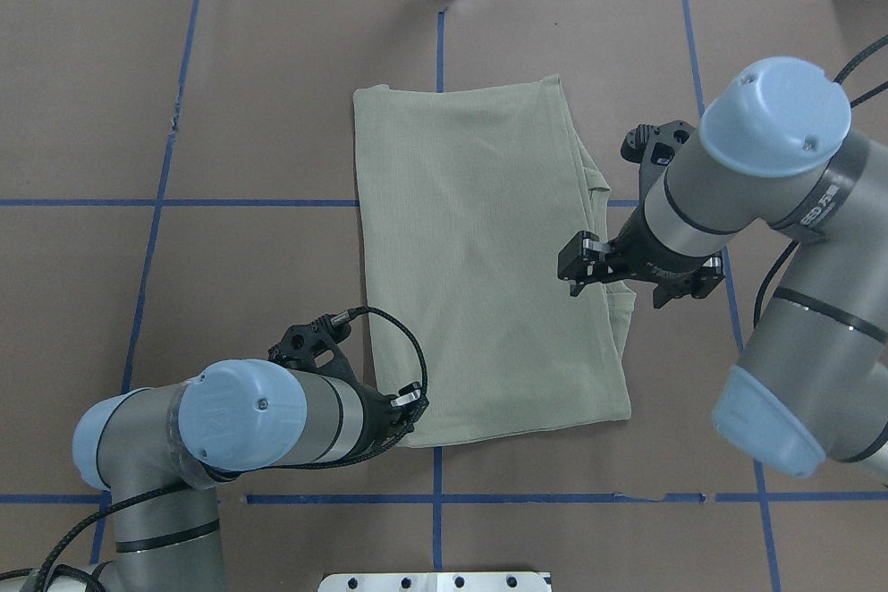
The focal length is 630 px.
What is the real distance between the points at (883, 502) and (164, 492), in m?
0.81
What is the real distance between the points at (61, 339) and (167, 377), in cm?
15.7
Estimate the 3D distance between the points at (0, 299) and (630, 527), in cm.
86.7
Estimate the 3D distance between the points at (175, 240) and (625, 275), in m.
0.62
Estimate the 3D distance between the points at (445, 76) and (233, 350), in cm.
52.0
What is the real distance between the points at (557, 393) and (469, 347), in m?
0.13
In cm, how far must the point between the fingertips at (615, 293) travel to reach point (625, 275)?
8.9
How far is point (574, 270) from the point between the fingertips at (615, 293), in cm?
9.3
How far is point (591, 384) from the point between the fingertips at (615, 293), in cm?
16.3
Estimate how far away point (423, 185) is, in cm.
89.7
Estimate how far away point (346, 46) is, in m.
0.99
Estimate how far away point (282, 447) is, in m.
0.44
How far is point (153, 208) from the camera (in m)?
0.89
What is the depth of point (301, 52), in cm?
98.7
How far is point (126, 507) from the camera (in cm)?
45.9
